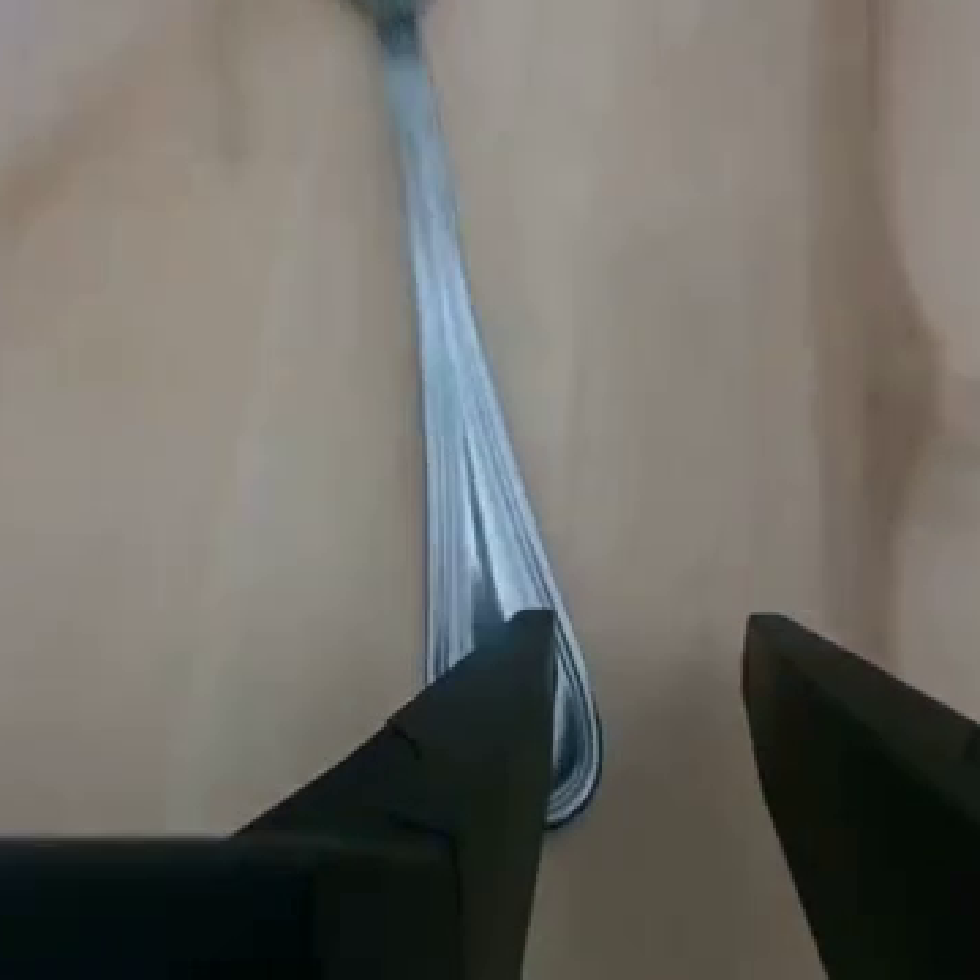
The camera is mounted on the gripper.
Question: How long is a straight line from the fingertips to the fork handle at (x=477, y=518)?
Answer: 0.030 metres.

